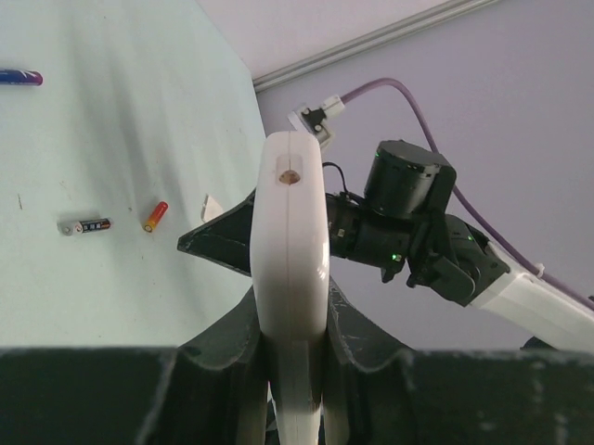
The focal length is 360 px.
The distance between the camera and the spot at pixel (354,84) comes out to 0.89 metres.
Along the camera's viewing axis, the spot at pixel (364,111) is 0.88 metres out.
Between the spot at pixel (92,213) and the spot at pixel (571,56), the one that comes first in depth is the spot at pixel (92,213).
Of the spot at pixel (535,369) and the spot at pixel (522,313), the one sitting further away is the spot at pixel (522,313).
